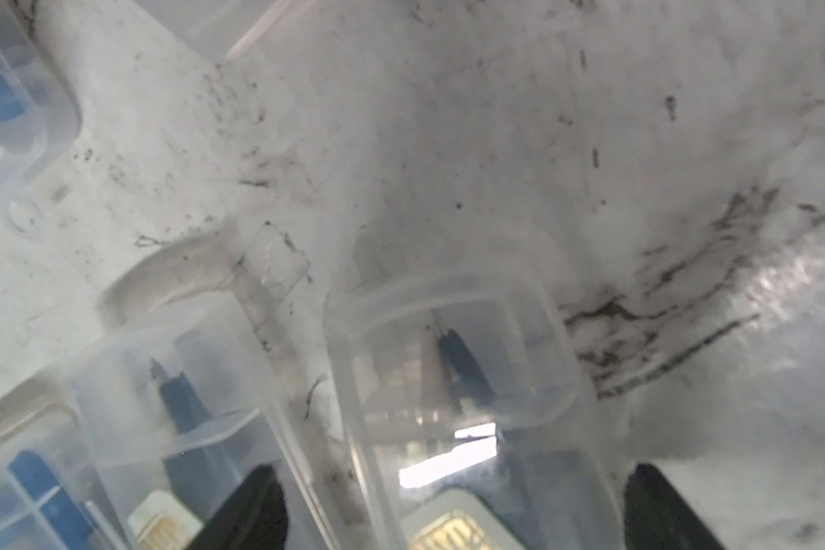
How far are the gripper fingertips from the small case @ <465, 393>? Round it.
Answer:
2 centimetres
